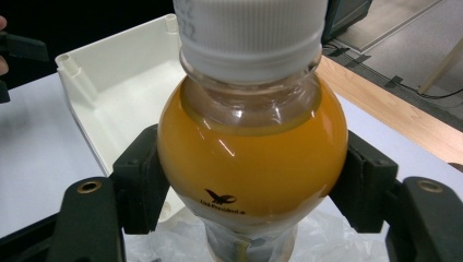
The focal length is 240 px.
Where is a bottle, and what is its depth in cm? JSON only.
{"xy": [252, 128], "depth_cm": 6.1}
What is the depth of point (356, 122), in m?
0.35
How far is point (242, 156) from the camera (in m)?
0.06
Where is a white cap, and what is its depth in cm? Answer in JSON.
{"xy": [251, 38], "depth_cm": 4.6}
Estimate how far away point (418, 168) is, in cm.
30.2
